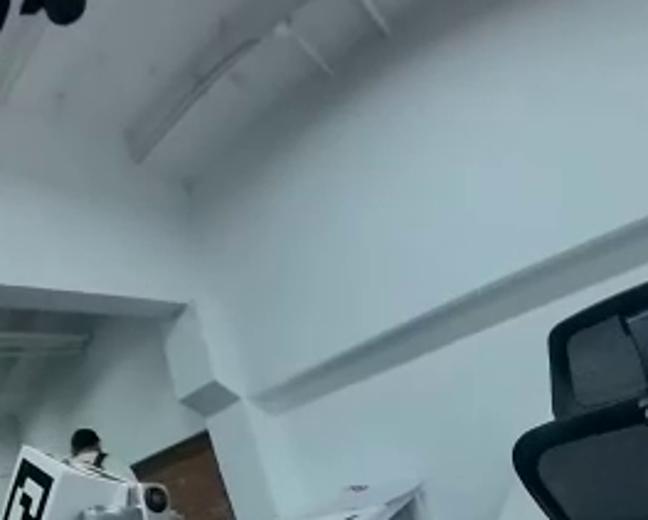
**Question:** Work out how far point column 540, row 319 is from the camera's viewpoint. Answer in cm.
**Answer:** 132.3 cm

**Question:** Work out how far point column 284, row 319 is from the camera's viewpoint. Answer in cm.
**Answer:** 195.4 cm

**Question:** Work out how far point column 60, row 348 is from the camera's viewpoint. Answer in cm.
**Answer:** 331.3 cm

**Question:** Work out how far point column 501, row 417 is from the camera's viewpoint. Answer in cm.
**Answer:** 132.7 cm

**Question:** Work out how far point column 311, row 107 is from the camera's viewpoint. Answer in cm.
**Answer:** 217.0 cm

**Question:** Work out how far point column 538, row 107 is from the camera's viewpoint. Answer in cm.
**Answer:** 144.6 cm

